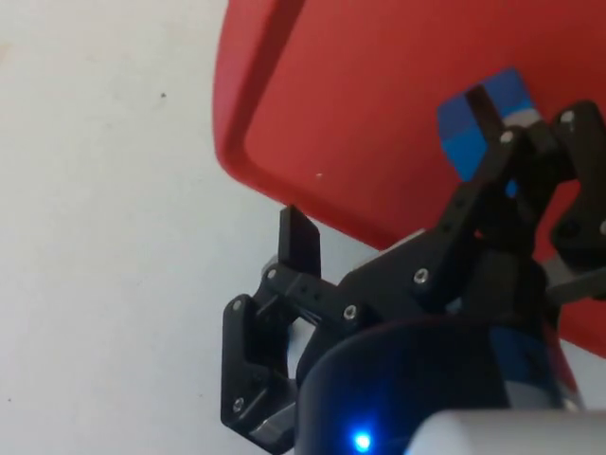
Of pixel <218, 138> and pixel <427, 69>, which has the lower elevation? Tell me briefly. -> Of pixel <218, 138> and pixel <427, 69>, pixel <427, 69> is lower.
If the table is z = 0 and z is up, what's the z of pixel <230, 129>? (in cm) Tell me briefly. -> Pixel <230, 129> is 1.7 centimetres above the table.
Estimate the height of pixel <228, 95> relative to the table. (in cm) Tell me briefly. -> Measured up from the table, pixel <228, 95> is at 2.4 centimetres.
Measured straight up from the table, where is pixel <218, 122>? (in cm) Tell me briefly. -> Pixel <218, 122> is 2.2 centimetres above the table.
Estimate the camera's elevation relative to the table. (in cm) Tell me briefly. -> The lens's height over the table is 34.2 centimetres.
